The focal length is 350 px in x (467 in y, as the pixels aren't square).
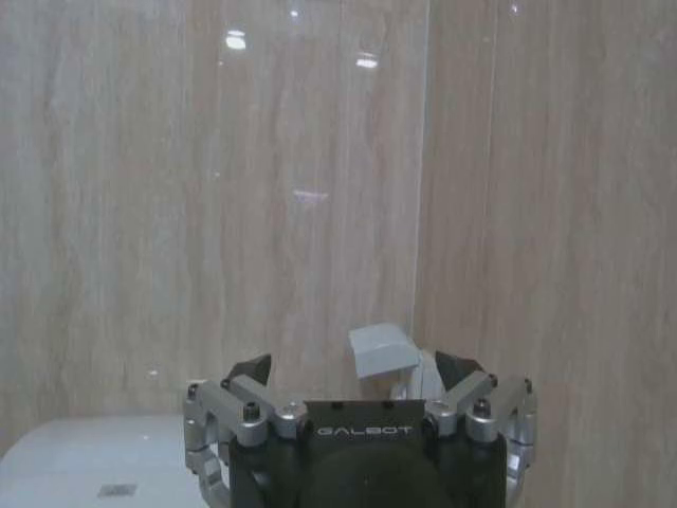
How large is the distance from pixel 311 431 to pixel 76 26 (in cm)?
74.9

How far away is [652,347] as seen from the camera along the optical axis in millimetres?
249

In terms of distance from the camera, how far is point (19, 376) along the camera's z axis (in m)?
0.608

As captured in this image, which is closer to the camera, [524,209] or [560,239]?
[560,239]

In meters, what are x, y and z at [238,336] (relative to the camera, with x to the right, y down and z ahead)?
(-0.194, 0.112, 0.654)

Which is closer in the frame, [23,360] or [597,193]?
[597,193]

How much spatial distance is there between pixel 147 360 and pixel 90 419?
109mm

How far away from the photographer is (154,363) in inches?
25.08

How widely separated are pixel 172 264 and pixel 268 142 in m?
0.245

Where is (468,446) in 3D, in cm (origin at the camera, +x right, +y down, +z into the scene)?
(5.0, 5.5, 13.2)

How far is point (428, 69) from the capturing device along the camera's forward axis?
0.684 meters

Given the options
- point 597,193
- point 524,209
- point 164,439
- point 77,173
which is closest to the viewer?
point 597,193

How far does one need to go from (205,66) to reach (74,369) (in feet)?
1.580

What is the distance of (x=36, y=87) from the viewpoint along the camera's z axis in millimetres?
597

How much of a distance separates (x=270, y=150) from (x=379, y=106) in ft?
0.739

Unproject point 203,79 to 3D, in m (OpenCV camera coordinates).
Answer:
(-0.249, -0.244, 0.623)

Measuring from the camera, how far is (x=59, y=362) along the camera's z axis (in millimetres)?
615

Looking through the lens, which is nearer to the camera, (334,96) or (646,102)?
(646,102)

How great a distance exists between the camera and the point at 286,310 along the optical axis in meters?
0.663

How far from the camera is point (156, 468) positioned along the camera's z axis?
0.455 metres

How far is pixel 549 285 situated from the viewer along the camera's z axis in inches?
13.77

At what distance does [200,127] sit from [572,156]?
1.890ft

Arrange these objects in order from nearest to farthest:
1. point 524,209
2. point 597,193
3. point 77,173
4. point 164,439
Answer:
point 597,193, point 524,209, point 164,439, point 77,173
